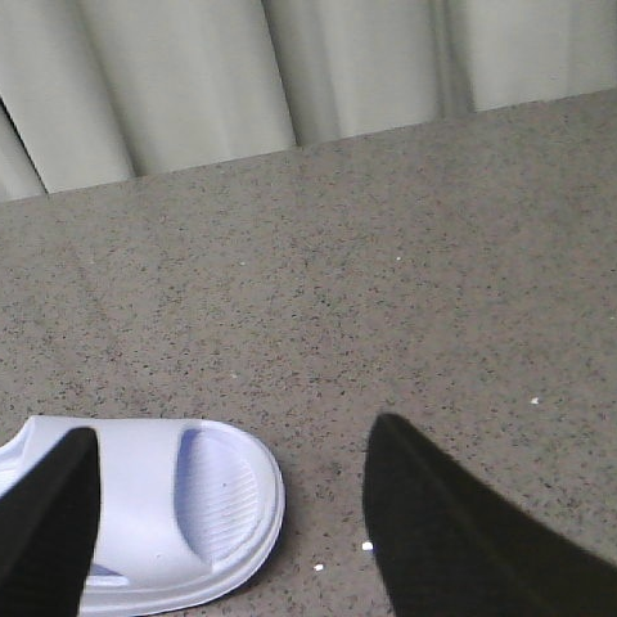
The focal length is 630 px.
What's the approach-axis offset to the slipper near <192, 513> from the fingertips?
149 millimeters.
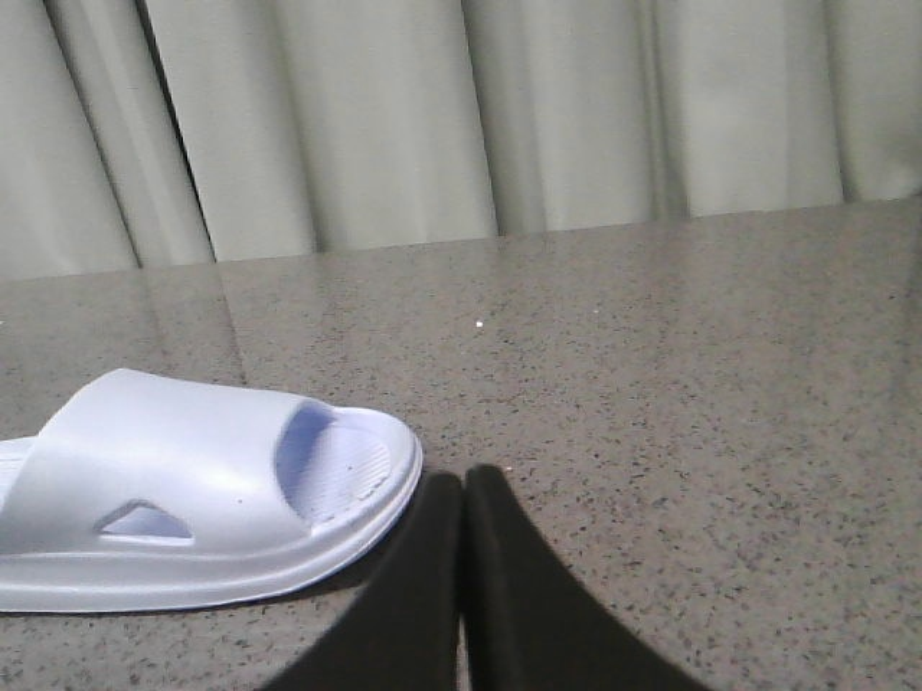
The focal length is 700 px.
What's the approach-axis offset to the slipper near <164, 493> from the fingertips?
100 millimeters.
